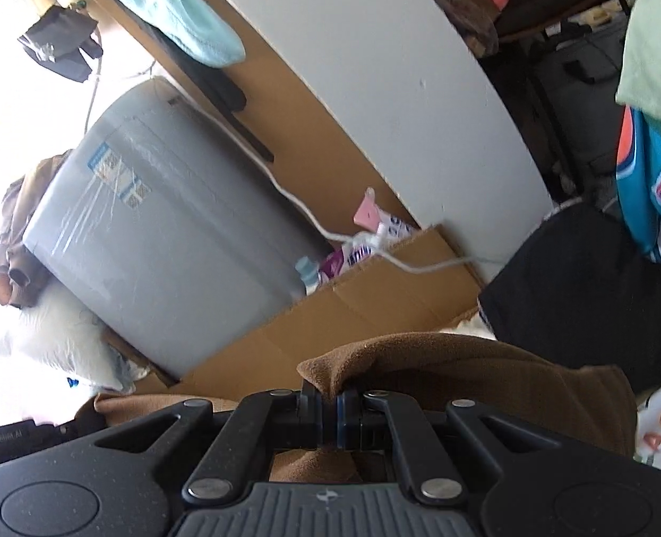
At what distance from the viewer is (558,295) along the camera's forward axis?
0.500 meters

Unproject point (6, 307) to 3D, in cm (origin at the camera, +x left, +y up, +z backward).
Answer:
(94.1, -10.8, -84.9)

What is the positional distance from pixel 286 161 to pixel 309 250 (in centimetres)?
23.9

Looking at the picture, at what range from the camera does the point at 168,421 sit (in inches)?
3.11

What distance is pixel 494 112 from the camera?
21.84 inches

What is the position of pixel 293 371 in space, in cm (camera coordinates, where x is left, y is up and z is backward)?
(8.6, -24.0, -89.8)

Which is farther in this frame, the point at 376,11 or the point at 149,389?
the point at 149,389

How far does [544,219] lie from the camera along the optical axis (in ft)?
2.107

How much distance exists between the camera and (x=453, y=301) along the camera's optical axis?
0.737m

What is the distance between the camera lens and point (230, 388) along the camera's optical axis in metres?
0.965

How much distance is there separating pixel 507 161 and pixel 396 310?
35.3 centimetres

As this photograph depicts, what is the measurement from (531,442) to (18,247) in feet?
3.666

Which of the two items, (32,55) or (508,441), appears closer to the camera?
(508,441)

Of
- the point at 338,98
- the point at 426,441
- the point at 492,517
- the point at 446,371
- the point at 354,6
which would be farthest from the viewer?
the point at 338,98

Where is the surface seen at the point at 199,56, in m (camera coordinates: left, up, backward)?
(0.277, 0.453, -0.719)

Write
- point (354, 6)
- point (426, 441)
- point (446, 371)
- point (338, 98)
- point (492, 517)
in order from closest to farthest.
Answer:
point (492, 517) < point (426, 441) < point (446, 371) < point (354, 6) < point (338, 98)

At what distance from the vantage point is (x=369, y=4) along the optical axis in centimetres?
46.3

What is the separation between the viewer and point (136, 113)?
717mm

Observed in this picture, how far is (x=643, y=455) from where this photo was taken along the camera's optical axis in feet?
1.099

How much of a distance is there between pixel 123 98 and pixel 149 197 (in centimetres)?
23.7

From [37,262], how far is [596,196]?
1357 mm

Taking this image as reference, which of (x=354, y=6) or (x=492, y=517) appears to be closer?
(x=492, y=517)

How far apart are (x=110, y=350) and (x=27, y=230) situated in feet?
1.263
